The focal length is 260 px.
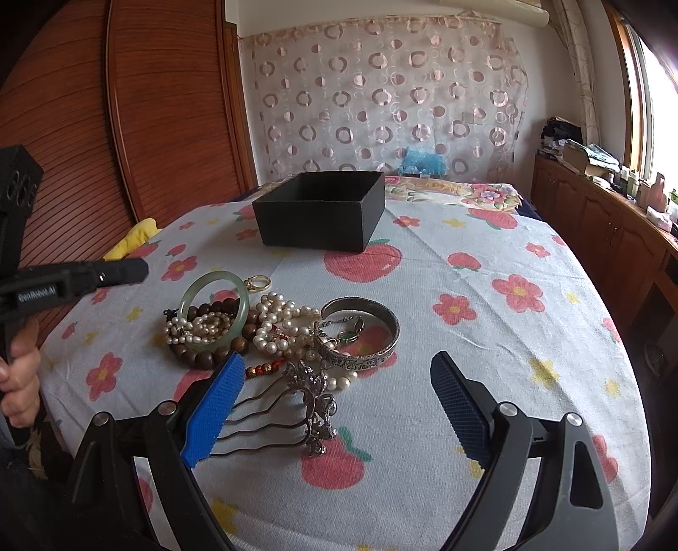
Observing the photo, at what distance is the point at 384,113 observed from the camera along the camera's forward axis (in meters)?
1.705

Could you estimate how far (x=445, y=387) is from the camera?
9.2 centimetres

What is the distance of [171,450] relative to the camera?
4.8 centimetres

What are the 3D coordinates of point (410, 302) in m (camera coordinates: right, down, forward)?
(0.059, 0.014, 0.206)

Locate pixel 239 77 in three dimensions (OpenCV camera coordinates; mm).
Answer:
(-876, -1854, 1652)

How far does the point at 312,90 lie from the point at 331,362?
2262mm

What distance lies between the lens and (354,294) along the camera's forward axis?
221mm

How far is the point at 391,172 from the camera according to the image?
2005mm

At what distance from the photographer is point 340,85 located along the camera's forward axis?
1631 mm

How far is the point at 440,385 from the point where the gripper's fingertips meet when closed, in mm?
53

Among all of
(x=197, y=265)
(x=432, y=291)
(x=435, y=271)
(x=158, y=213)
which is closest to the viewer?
(x=432, y=291)

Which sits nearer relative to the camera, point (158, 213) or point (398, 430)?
point (398, 430)

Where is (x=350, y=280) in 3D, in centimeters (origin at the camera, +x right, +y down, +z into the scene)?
(1.2, -0.5, 23.6)

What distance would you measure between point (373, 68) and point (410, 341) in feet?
7.103

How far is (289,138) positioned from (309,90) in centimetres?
47.3

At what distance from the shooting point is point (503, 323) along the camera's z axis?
17.4cm

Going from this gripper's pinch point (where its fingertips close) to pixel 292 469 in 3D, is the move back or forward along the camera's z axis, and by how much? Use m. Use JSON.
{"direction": "back", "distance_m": 0.018}

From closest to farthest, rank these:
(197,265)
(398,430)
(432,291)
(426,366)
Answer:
(398,430) → (426,366) → (432,291) → (197,265)

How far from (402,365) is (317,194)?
28.6 cm

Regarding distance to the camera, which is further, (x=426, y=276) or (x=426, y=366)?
(x=426, y=276)

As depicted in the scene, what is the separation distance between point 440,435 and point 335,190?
1.070 feet

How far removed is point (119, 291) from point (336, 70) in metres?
2.156

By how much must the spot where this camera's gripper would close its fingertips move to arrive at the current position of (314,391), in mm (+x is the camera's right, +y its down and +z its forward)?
(-14, 23, 9)

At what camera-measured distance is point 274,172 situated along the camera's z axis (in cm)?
223.8

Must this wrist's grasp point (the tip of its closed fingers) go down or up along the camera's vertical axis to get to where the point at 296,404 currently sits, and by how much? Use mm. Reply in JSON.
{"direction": "down", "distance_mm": 35}

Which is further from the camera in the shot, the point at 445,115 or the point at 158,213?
the point at 445,115

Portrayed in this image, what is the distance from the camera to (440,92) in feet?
4.824
